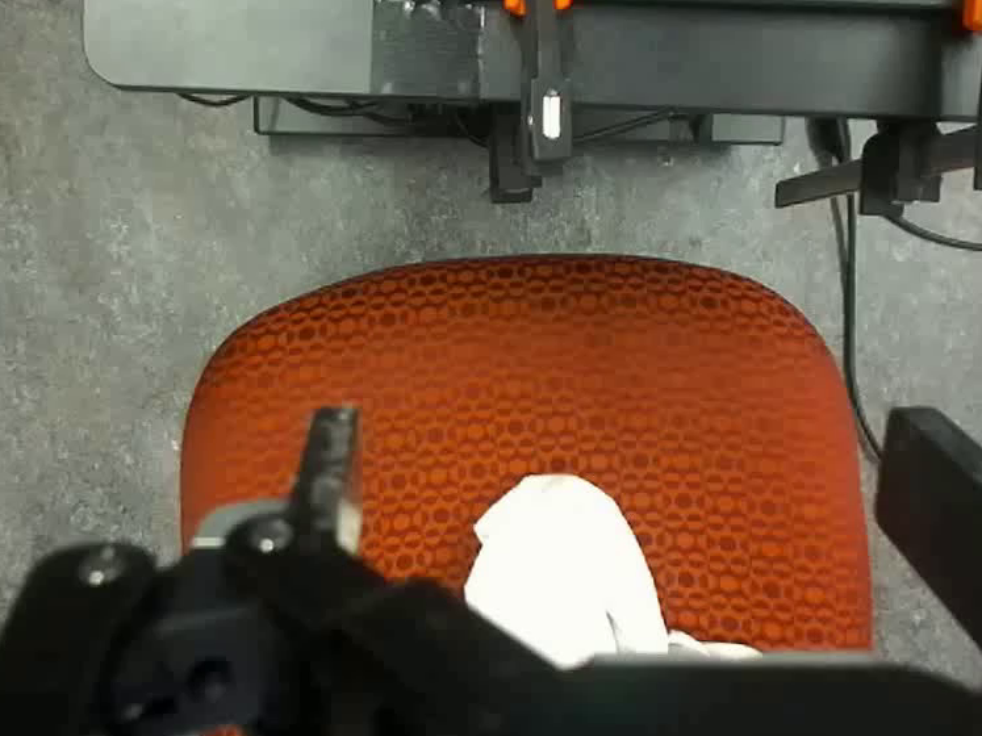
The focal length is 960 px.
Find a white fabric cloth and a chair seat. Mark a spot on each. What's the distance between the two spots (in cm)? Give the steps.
White fabric cloth: at (558, 581), depth ~ 67.1 cm
Chair seat: at (627, 371), depth ~ 73.4 cm
Gap in the image plane ~ 15.6 cm
Depth gap = 73.4 - 67.1 = 6.3 cm
Total distance = sqrt(gap in the image plane**2 + depth gap**2) = sqrt(15.6**2 + 6.3**2) = 16.8 cm
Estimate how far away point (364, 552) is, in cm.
72.0
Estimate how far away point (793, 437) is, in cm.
70.3
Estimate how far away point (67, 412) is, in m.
1.26
